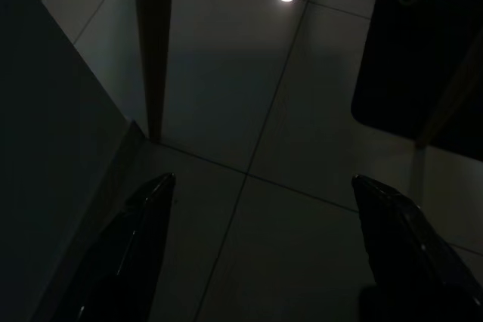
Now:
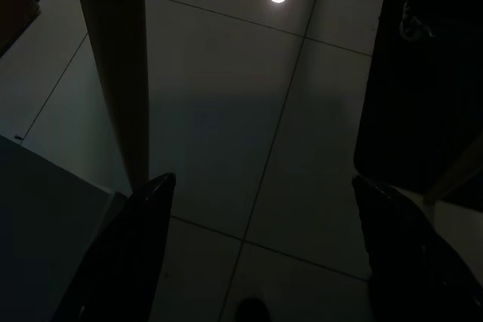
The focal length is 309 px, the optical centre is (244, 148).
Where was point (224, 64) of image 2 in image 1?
[234, 24]
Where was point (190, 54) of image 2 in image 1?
[203, 14]
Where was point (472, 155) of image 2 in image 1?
[452, 83]
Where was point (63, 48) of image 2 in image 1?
[88, 7]
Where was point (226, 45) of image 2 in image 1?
[236, 7]
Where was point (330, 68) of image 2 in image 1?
[331, 29]
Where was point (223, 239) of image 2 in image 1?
[228, 173]
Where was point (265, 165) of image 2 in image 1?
[269, 111]
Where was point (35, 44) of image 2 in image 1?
[63, 3]
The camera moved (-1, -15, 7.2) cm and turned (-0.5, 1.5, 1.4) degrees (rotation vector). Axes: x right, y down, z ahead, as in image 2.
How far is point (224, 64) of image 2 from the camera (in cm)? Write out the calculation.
In image 1: (234, 24)
Lens distortion: small
With the camera's turn undone = (234, 24) rotated by (0.5, -1.5, -1.4) degrees = (223, 21)
Disparity in y = 21 - 64 = -43 px
Pixels from centre = 21 - 148 = -127 px
Depth = (focal length * move down - pixels from centre * move ahead) / disparity = (309 * (-15) - (-127) * 7.2) / (-43) = (-4635 - (-914.4)) / (-43) = -3720.6 / (-43) = 86.5 cm
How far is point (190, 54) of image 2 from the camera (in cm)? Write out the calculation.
In image 1: (203, 14)
Lens distortion: small
With the camera's turn undone = (203, 14) rotated by (0.5, -1.5, -1.4) degrees = (191, 11)
Disparity in y = 11 - 54 = -43 px
Pixels from centre = 11 - 148 = -137 px
Depth = (focal length * move down - pixels from centre * move ahead) / disparity = (309 * (-15) - (-137) * 7.2) / (-43) = (-4635 - (-986.4)) / (-43) = -3648.6 / (-43) = 84.9 cm
